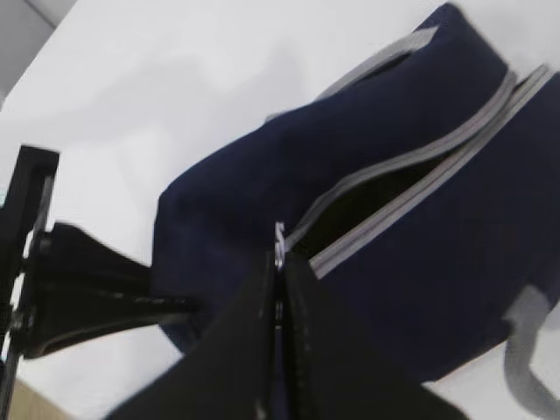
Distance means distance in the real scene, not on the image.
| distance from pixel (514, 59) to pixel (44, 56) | 64.8 centimeters |
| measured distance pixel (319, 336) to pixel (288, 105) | 41.1 centimeters |
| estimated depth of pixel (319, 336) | 7.9 centimeters |
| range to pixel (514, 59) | 40.3 centimeters |
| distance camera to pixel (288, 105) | 47.0 centimeters |
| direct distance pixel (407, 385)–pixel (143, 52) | 60.9 centimeters |
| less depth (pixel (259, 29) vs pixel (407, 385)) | pixel (407, 385) |
